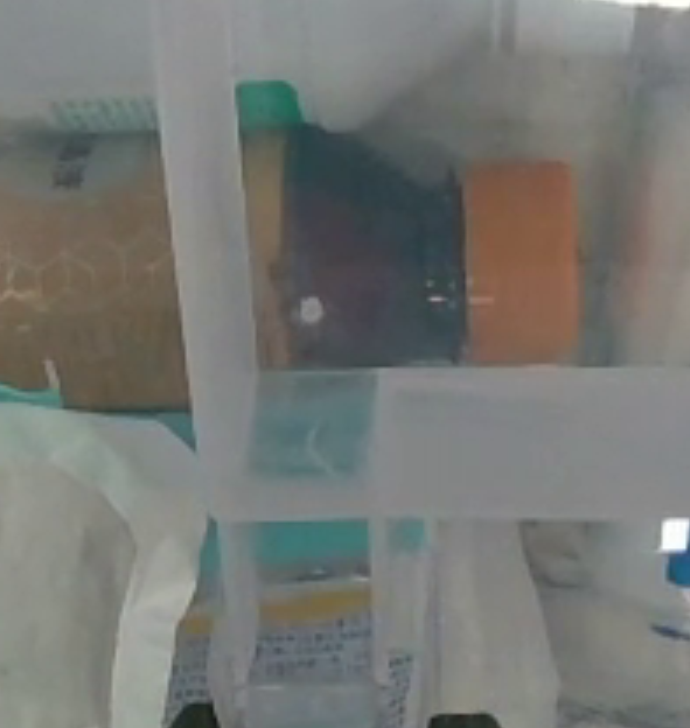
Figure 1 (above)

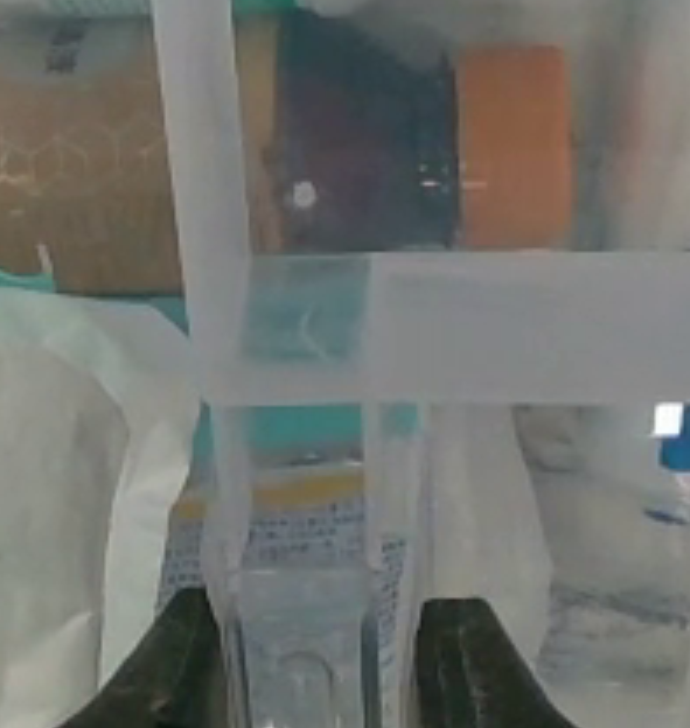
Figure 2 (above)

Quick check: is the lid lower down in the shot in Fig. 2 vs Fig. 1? No
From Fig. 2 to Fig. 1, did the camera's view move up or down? Up
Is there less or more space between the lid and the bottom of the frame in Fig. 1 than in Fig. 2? Less
